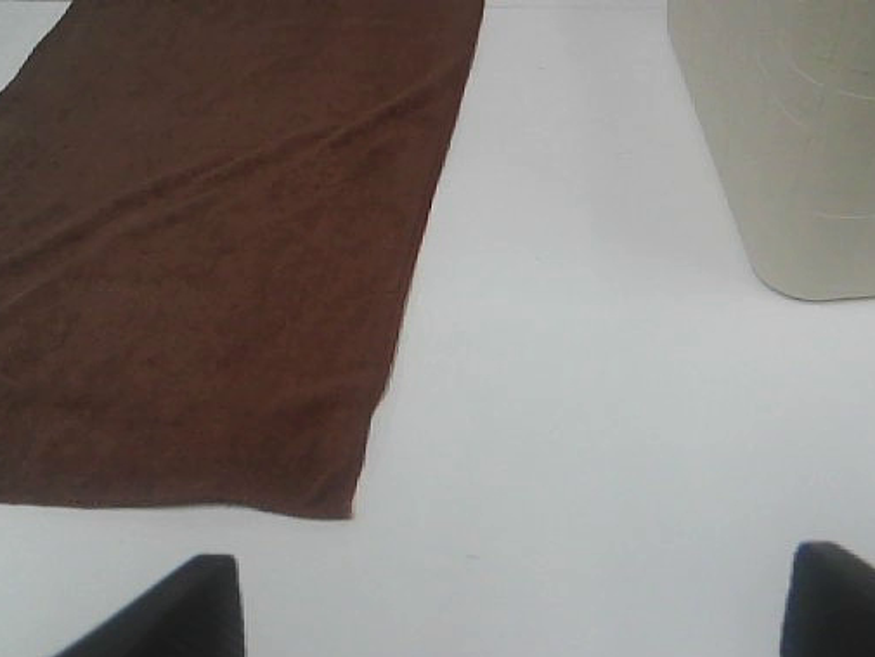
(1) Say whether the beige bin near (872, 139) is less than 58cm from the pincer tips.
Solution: yes
